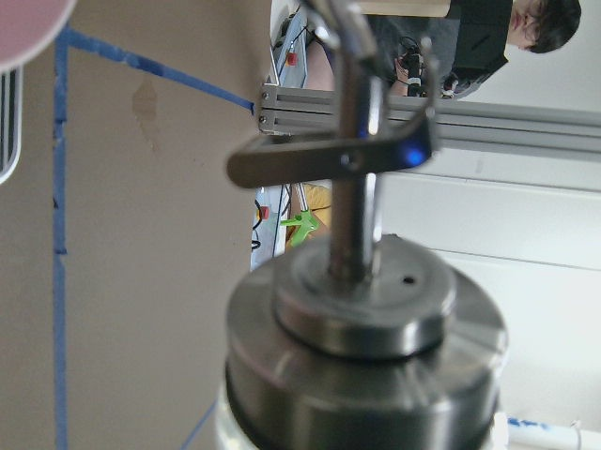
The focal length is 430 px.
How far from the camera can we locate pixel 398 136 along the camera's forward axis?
125mm

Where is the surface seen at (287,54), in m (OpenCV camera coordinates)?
(-0.031, -0.382, 0.982)

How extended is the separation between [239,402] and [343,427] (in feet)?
0.116

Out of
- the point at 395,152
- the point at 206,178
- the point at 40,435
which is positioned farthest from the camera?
the point at 206,178

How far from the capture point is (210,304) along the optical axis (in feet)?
1.746

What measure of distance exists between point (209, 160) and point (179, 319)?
17.2 centimetres

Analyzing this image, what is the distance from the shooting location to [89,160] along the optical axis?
0.934 feet

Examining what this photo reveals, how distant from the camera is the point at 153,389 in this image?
0.413 meters

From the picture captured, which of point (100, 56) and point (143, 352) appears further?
point (143, 352)

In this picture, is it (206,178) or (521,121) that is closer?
(206,178)

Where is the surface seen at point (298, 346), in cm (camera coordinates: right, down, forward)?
(-0.1, 3.7, 13.0)

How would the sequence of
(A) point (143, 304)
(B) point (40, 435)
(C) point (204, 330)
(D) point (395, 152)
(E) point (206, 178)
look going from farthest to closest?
(C) point (204, 330), (E) point (206, 178), (A) point (143, 304), (B) point (40, 435), (D) point (395, 152)

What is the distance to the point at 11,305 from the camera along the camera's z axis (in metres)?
0.237

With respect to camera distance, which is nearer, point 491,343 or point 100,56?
point 491,343

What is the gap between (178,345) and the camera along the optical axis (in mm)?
458

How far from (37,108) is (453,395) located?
247 mm

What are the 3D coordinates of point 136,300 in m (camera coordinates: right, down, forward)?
(-0.139, 0.065, 0.365)

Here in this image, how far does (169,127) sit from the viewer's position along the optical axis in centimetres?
38.1

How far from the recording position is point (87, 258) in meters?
0.295

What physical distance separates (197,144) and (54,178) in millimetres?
196

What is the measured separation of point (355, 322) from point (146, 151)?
0.281 m

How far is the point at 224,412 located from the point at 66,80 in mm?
218

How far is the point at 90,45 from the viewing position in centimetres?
27.1
